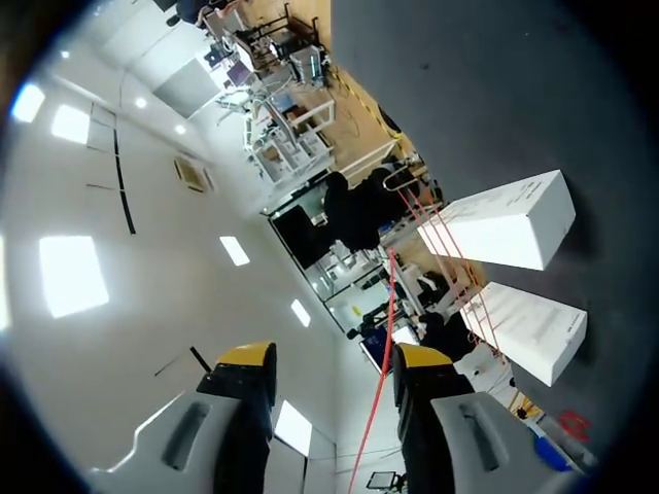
1. The point at [291, 365] and the point at [246, 207]: which one is nearer to the camera?
The point at [291, 365].
2. Given the point at [334, 415] and the point at [365, 107], return the one closer to the camera.
The point at [365, 107].
3. Depth ordering question: the point at [181, 269] in front of the point at [261, 168] relative to the camera?
Yes.
4. Depth to the point at [266, 101], please. [meters]
2.15 m.
5. what is distance between the point at [261, 168] and the point at [181, 269]
[meters]
3.00 m.
